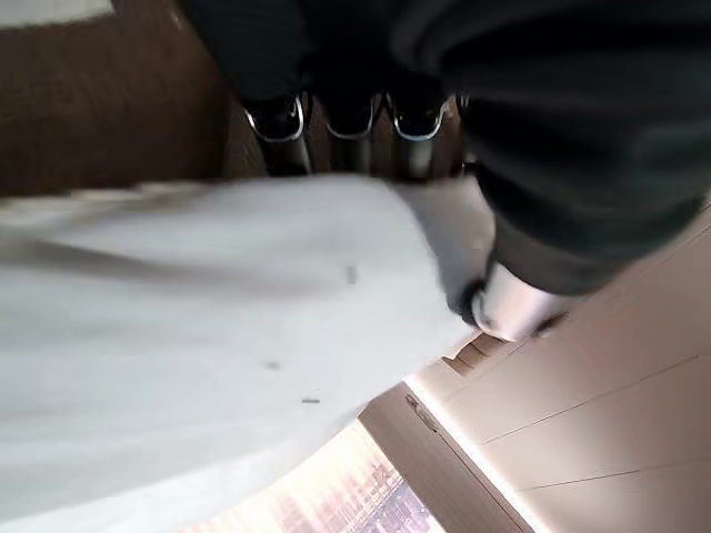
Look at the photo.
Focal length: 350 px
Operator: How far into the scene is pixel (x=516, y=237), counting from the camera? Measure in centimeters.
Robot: roughly 8.9cm
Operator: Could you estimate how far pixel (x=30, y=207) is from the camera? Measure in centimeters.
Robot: roughly 9.4cm
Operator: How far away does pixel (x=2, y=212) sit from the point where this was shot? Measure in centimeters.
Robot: roughly 9.7cm
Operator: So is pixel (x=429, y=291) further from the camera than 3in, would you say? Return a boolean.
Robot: true
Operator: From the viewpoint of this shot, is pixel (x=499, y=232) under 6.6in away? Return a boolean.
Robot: true
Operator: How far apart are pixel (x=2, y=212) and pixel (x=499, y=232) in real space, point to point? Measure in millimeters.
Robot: roughly 138mm
